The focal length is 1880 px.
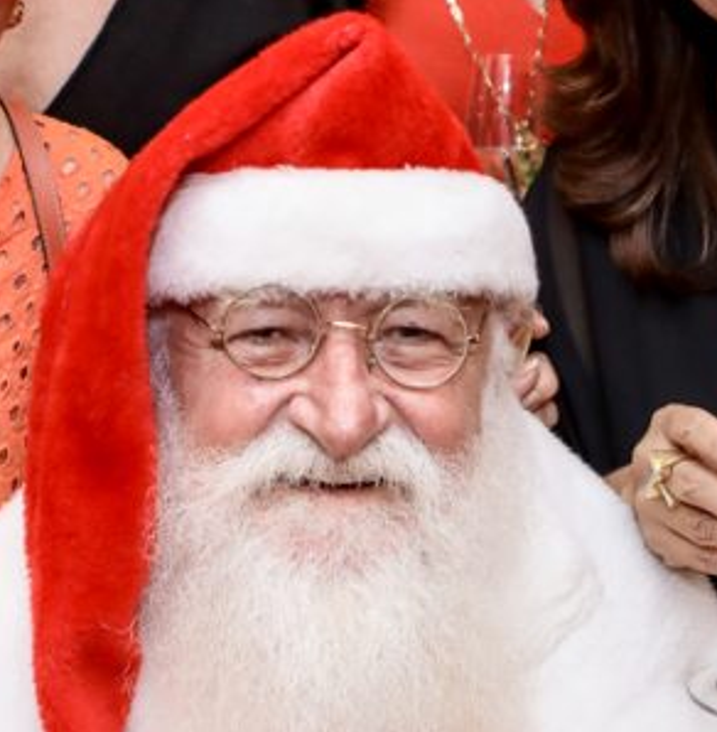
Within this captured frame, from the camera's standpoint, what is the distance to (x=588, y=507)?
185 cm

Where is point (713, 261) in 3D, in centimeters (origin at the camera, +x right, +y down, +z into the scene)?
(39, -11, 206)

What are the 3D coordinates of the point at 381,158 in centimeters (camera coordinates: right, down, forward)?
(2, -19, 170)

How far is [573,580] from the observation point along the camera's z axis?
1.80 metres

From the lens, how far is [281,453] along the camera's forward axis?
1.65 metres

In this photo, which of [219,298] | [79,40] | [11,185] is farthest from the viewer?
[79,40]

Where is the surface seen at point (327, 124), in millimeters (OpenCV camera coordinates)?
(-27, -215, 1660)

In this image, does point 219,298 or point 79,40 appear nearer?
point 219,298

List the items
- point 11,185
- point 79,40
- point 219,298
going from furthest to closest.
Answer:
1. point 79,40
2. point 11,185
3. point 219,298

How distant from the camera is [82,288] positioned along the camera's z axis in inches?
63.4

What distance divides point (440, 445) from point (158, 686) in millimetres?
339

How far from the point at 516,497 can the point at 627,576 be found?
0.44 feet

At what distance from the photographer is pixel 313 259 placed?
63.6 inches

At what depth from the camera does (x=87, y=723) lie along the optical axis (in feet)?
5.38

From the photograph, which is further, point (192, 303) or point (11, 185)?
point (11, 185)

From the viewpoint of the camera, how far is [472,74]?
9.65 feet

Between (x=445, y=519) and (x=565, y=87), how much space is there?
0.75 metres

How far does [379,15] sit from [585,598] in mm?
1443

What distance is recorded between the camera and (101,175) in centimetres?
203

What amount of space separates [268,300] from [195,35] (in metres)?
1.05

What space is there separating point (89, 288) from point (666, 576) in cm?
64

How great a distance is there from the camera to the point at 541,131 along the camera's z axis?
236cm
